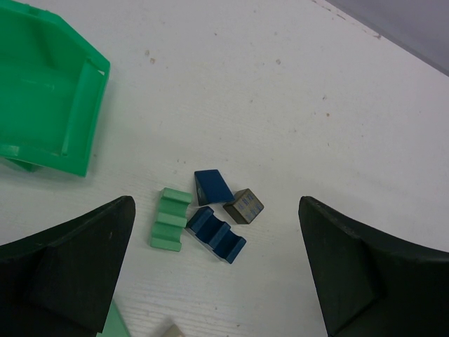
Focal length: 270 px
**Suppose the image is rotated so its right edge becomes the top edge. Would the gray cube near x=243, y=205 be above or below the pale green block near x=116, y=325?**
Above

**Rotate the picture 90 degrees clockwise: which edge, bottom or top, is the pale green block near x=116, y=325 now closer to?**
Top

